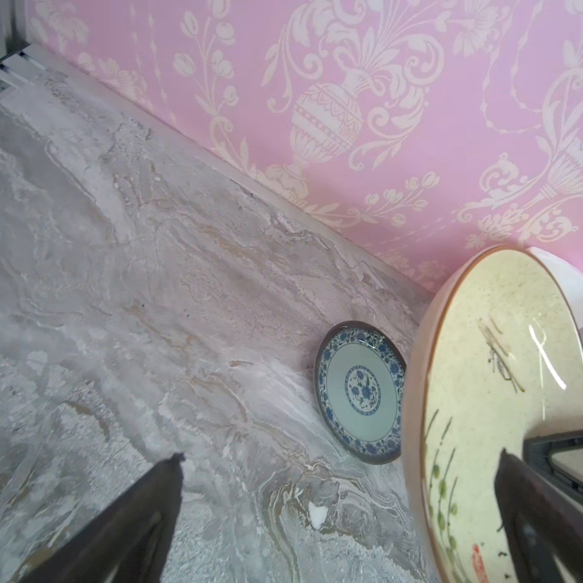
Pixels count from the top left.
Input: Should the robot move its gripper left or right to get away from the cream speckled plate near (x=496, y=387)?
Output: left
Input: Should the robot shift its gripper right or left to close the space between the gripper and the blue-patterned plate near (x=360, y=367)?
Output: right
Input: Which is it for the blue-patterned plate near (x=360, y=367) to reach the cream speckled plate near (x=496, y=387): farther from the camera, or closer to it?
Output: closer
